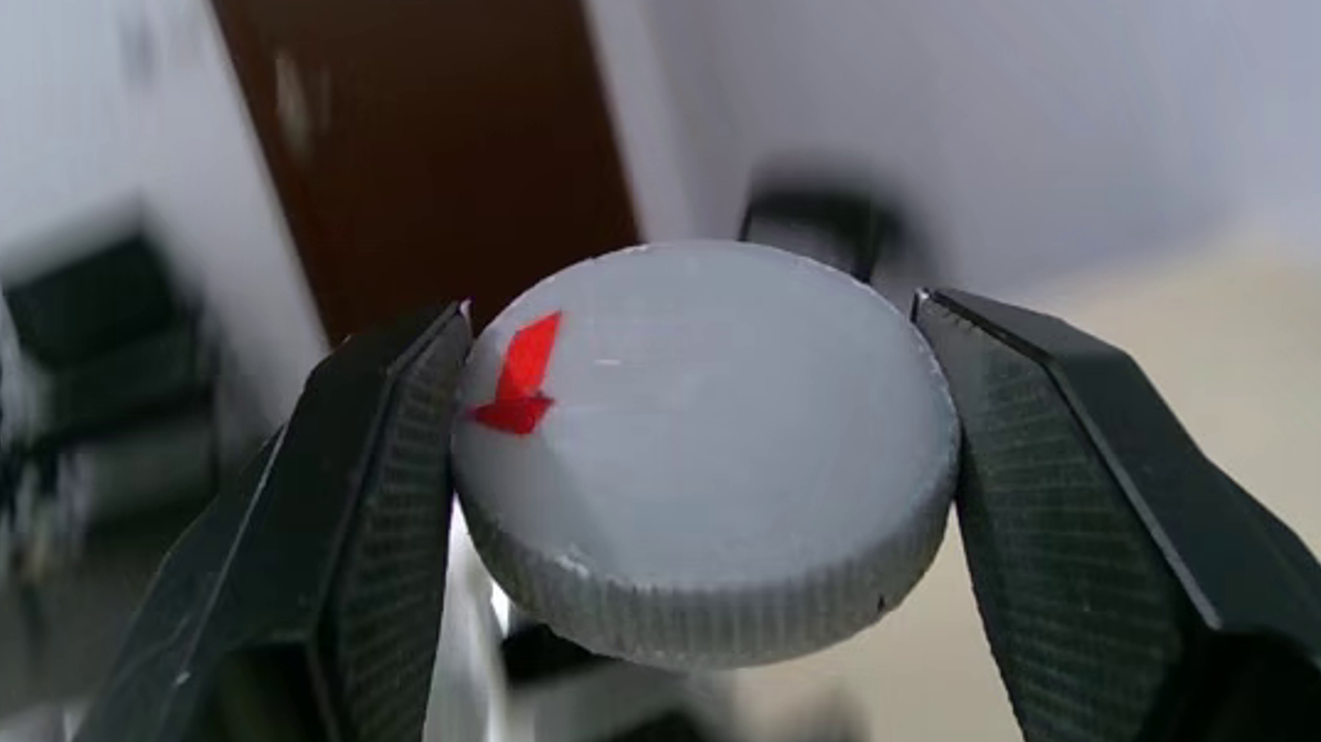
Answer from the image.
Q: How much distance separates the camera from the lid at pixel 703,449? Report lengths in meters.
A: about 0.087 meters
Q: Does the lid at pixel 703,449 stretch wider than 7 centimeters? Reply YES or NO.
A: NO
